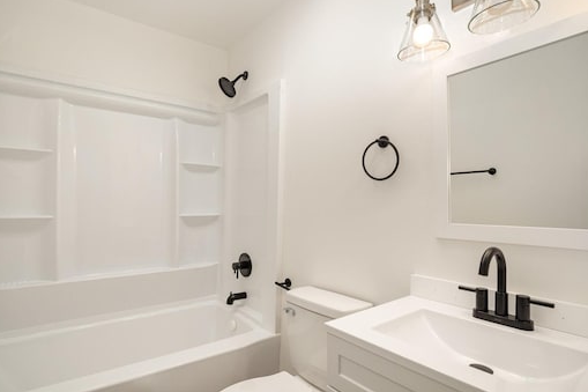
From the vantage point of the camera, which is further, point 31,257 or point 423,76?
point 31,257

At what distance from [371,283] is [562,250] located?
0.68m

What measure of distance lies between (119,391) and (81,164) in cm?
144

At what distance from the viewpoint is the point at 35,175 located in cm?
188

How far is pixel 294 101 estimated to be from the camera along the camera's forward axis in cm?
190

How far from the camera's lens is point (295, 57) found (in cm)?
192

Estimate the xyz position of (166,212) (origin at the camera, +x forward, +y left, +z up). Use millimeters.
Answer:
(2352, 996, -132)

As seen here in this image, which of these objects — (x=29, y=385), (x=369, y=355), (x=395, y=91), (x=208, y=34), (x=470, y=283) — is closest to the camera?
(x=369, y=355)

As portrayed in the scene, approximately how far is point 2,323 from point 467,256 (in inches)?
96.8

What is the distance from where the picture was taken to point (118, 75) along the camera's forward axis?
2.13m

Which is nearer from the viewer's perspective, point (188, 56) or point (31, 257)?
point (31, 257)

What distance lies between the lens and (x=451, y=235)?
1144mm

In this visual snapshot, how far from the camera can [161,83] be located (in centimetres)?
231

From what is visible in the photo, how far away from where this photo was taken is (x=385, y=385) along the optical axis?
2.59 ft

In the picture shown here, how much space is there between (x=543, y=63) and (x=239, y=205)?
6.27 feet

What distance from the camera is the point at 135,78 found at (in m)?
2.20

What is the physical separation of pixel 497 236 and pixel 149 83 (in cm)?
232

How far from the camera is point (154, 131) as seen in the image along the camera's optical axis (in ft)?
7.63

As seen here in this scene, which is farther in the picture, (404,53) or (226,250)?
(226,250)

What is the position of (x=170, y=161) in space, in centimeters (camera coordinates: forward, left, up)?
(238, 97, 26)

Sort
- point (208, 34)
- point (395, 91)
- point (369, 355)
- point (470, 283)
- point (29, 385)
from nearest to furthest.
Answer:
point (369, 355) < point (470, 283) < point (395, 91) < point (29, 385) < point (208, 34)

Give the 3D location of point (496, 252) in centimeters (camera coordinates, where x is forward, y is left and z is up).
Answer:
(96, -61, -18)

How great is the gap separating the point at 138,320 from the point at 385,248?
1.78 m
